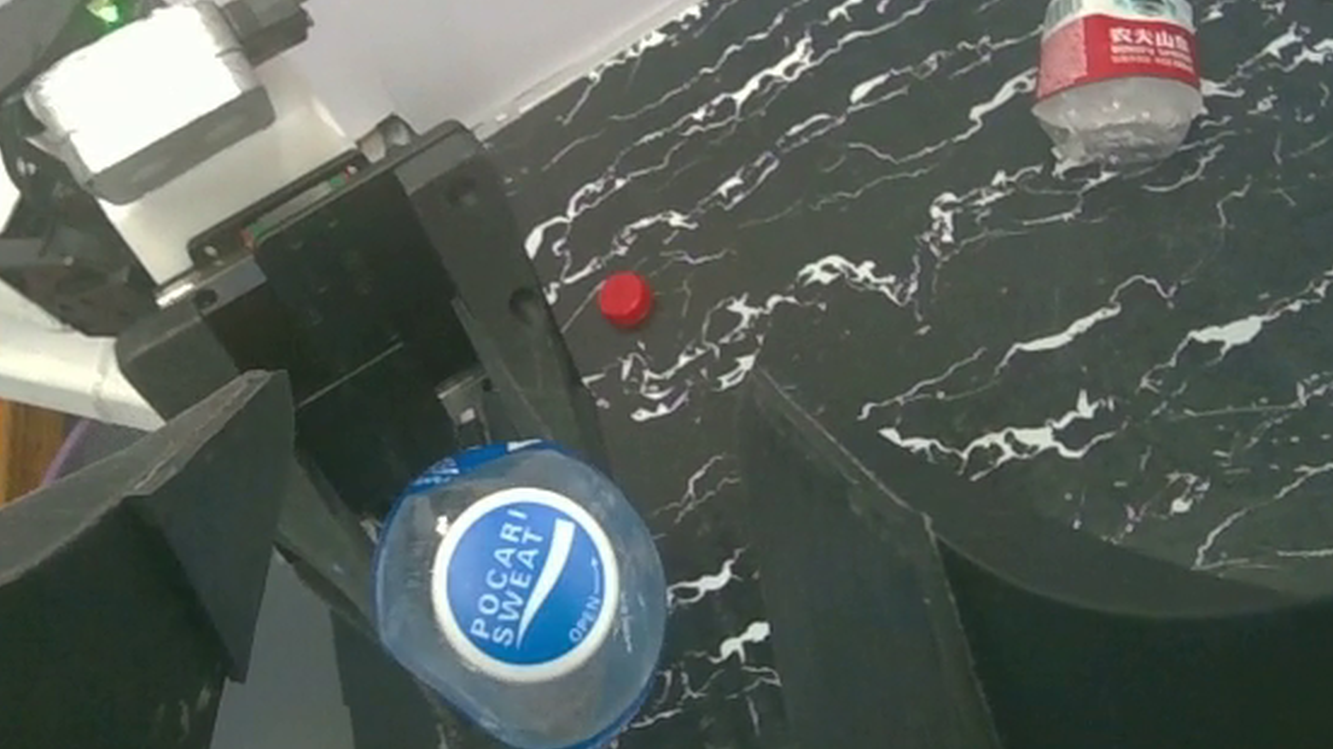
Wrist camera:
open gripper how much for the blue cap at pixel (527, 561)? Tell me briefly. About 2.8 cm, judging by the image.
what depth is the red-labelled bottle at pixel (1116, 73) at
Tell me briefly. 50.6 cm, roughly.
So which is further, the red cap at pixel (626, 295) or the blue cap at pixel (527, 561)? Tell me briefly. The red cap, I'd say.
